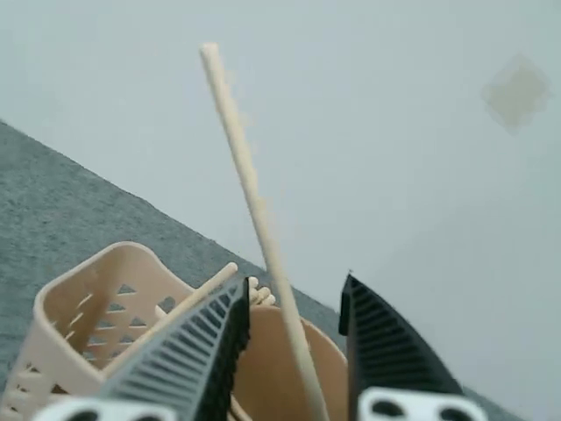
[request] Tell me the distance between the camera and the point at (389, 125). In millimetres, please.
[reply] ~524 mm
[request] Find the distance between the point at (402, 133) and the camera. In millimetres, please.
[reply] ~527 mm
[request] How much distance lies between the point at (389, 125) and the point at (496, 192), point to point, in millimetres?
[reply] ~176 mm
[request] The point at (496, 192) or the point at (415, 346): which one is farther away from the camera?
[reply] the point at (496, 192)
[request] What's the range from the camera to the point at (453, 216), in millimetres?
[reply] ~567 mm
